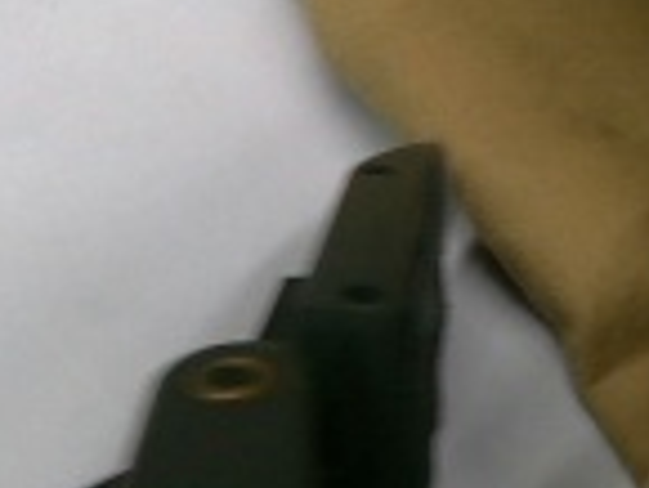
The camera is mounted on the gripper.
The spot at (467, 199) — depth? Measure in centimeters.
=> approximately 10.1 centimeters
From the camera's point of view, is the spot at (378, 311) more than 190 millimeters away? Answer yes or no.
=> no
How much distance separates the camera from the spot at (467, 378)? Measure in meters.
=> approximately 0.096 meters
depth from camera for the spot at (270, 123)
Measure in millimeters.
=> approximately 123 millimeters
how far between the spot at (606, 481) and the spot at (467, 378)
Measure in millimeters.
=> approximately 17 millimeters
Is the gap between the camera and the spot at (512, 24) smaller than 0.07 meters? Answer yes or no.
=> no
